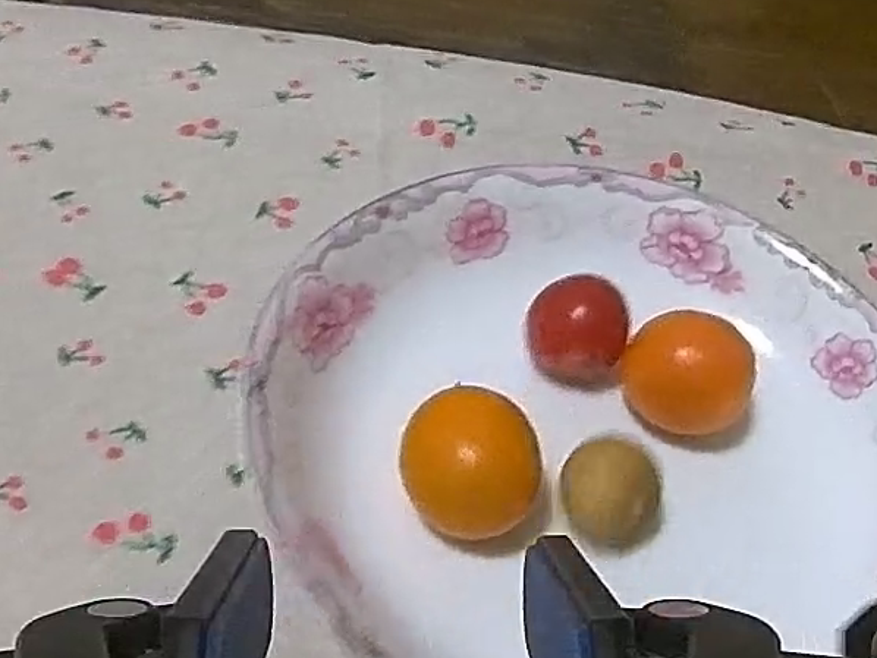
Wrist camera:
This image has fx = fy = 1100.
### If the white flowered plate near (x=835, y=506) stays put, which way does the orange near (x=468, y=446) go to reach it, right or left?
Right

### Is the tomato near (x=574, y=327) over 10mm across? Reply YES or NO.
YES

### From the viewpoint of the camera, is the tomato near (x=574, y=327) to the right or left of the white flowered plate near (x=835, y=506)?
Left

### if the fingers only open to 10mm, is the orange near (x=468, y=446) too wide for them? Reply YES or NO.
YES

### Say whether the tomato near (x=574, y=327) appears up or down from the white flowered plate near (x=835, y=506) in the image.
Up

### Tell me whether the tomato near (x=574, y=327) needs to go down or up in the image to reach the orange near (x=468, y=446).
Down

